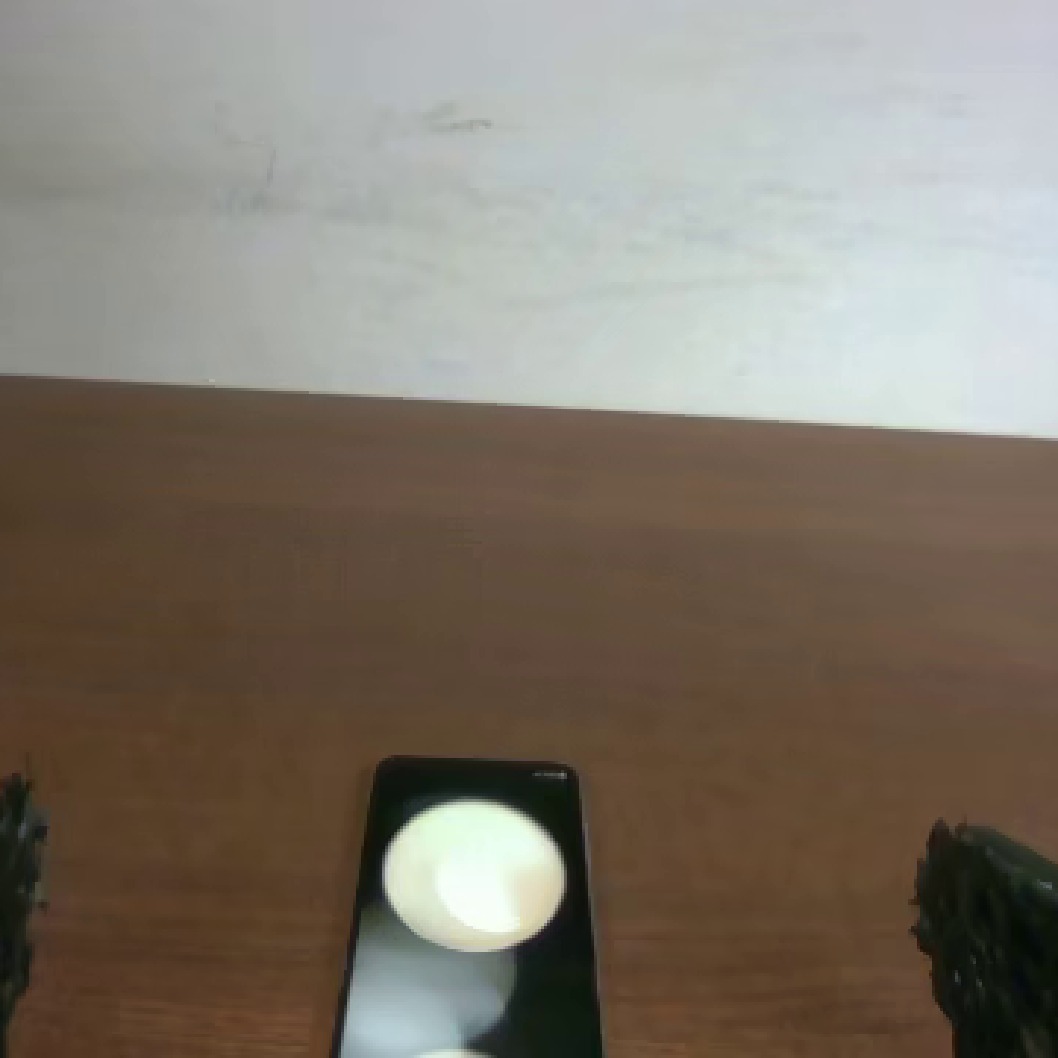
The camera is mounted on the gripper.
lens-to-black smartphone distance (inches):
11.2
